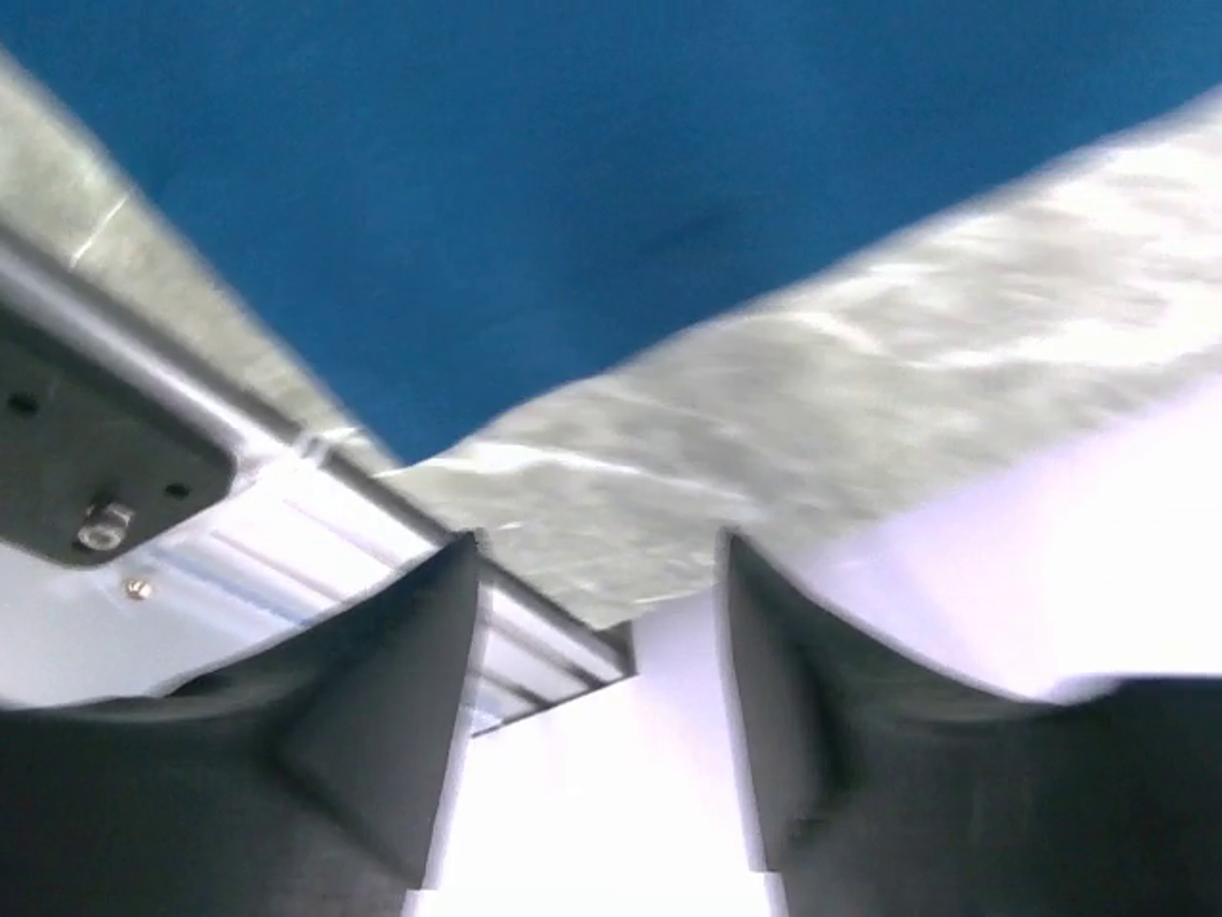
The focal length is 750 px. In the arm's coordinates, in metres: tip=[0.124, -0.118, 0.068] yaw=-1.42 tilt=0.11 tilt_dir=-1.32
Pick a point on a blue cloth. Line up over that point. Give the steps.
Blue cloth: pixel (472, 199)
Going straight down, the gripper lands at: (579, 340)
Offset right in the picture ≈ -0.020 m
Offset up in the picture ≈ 0.040 m
Picture right, in the arm's axes = (cos(yaw), sin(yaw)) = (cos(-1.42), sin(-1.42)) = (0.150, -0.989)
Picture up, in the arm's axes = (-sin(yaw), cos(yaw)) = (0.989, 0.150)
Move = offset right × picture right + offset up × picture up = -0.020 × (0.150, -0.989) + 0.040 × (0.989, 0.150) = (0.037, 0.026) m
Goal = tip + move = (0.124, -0.118) + (0.037, 0.026) = (0.161, -0.092) m
Distance to move = √(0.037² + 0.026²) = 0.045 m
Already lined up (within 0.02 m)? 0.045 ≥ 0.02, so no
